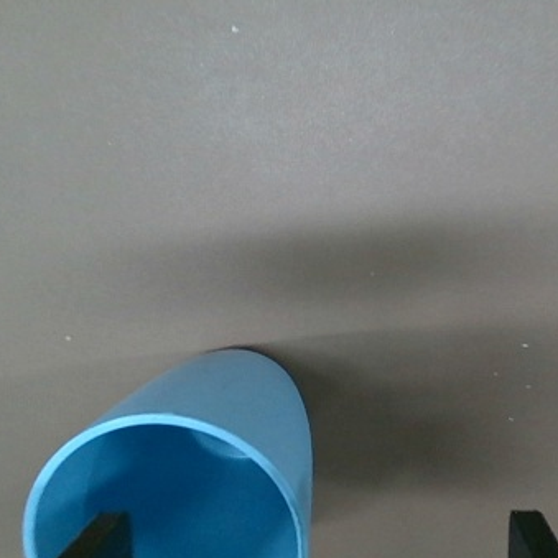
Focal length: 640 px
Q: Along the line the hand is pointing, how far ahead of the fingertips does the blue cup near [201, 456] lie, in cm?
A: ~9.9 cm.
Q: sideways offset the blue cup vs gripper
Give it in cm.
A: 5.7 cm left.
